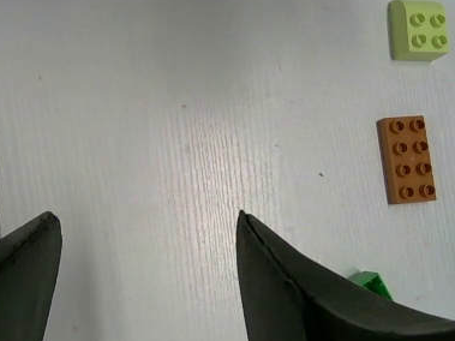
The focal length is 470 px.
Would you disagree or agree with calling it a mistake to say the green lego at (x=415, y=22) is left of the gripper from the camera's view?
Answer: Agree.
To slide the orange-brown lego at (x=402, y=135) toward the centre of the photo, which side of it should you push on, left or right?
Answer: Right.
Would you be wrong to say the green lego at (x=415, y=22) is in neither the centre nor the left of the picture?
Answer: No.
